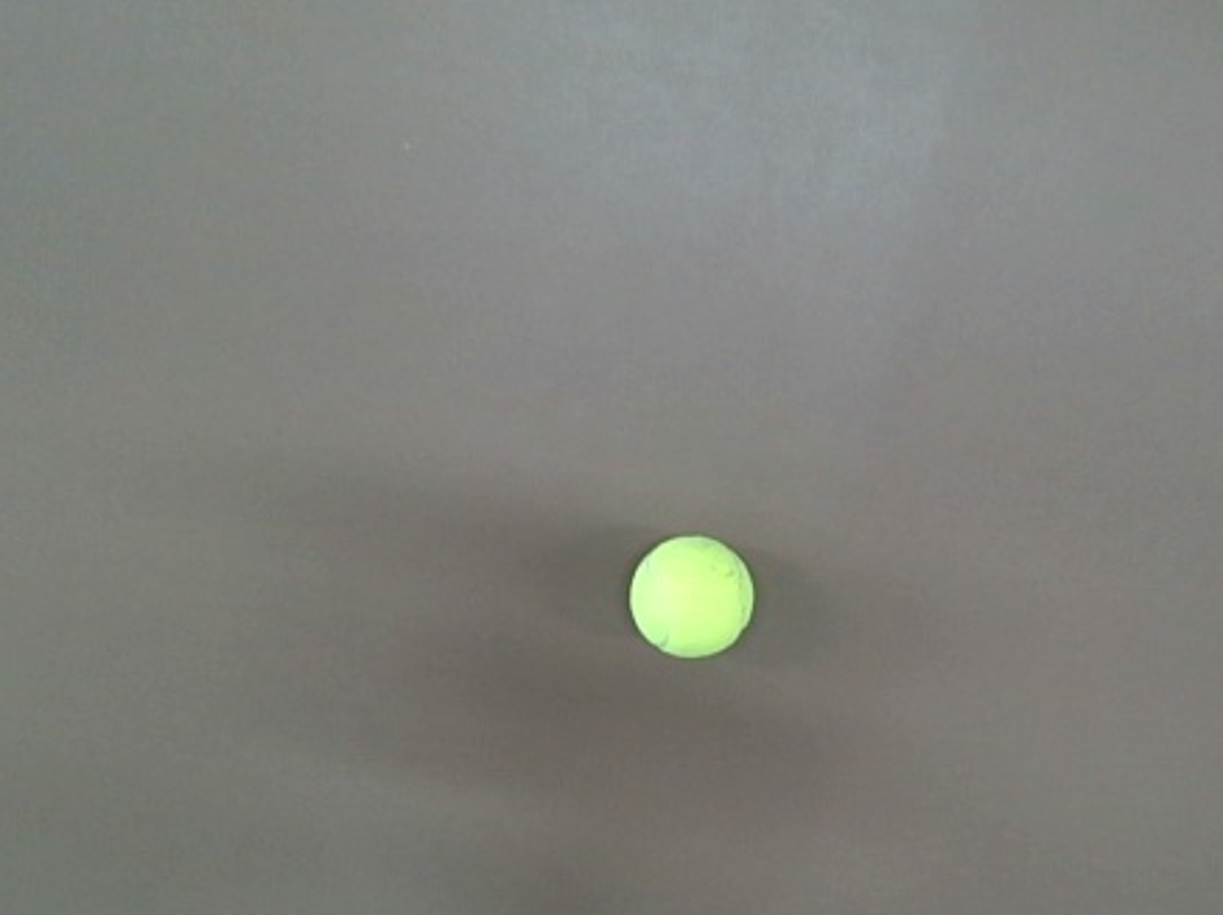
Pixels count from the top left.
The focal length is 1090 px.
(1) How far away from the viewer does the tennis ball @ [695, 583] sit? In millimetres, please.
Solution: Around 570 millimetres.
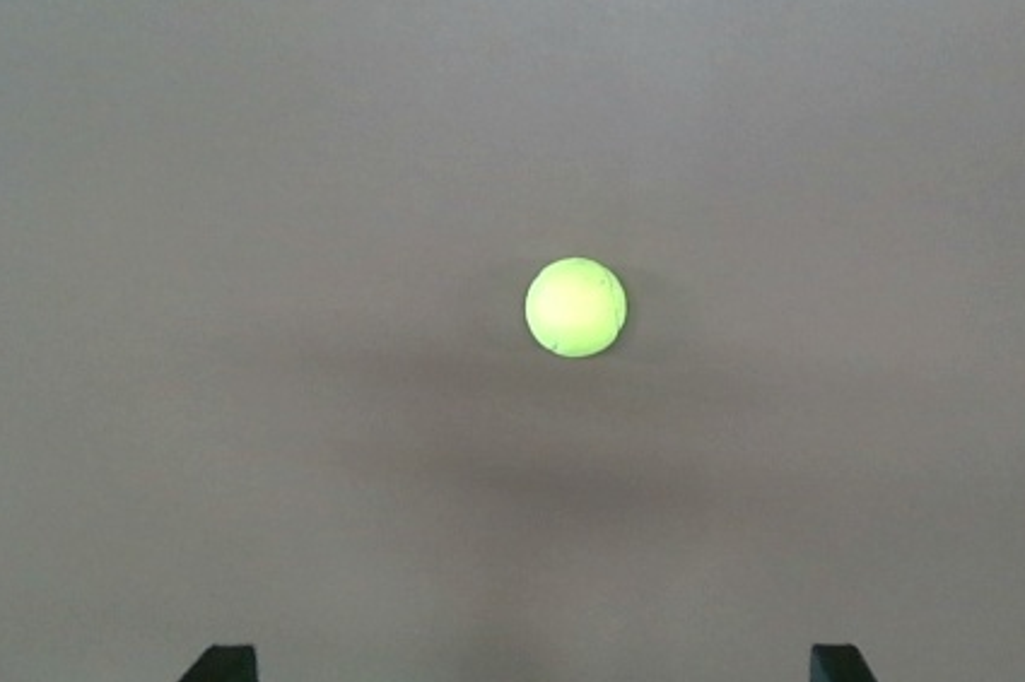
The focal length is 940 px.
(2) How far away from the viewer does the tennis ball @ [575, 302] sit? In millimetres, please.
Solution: Around 603 millimetres.
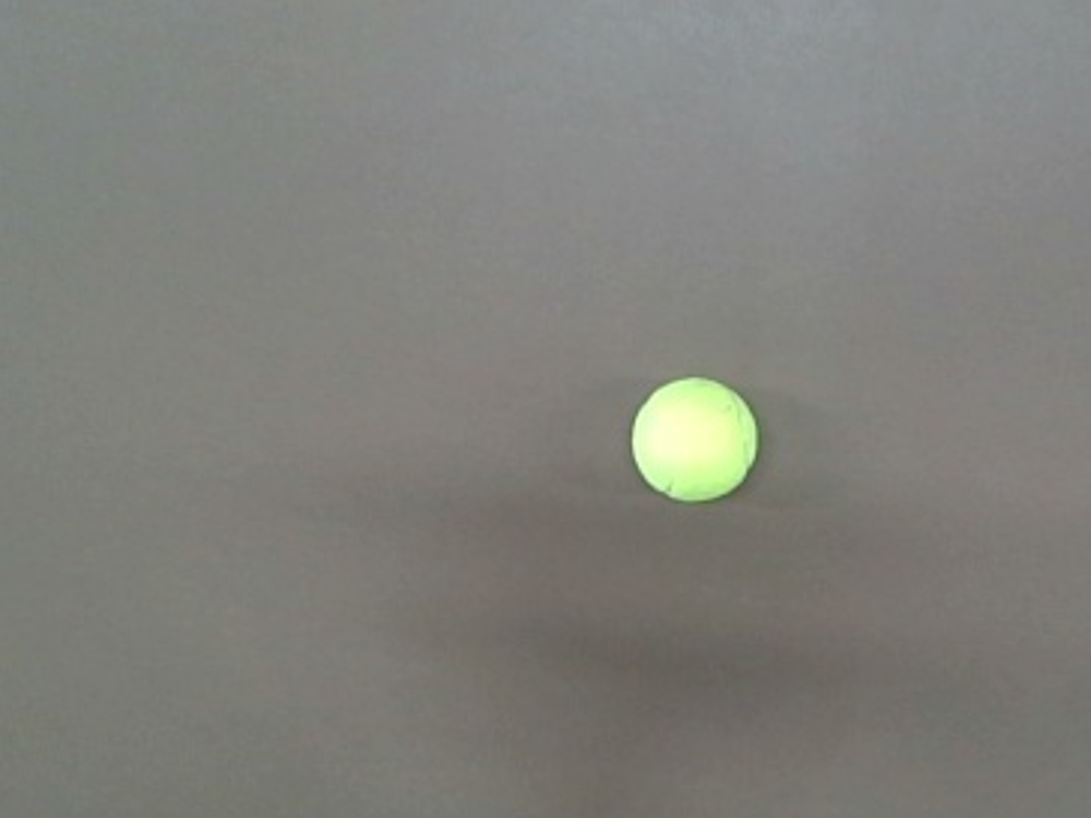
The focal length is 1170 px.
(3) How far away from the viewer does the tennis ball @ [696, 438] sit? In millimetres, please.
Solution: Around 603 millimetres.
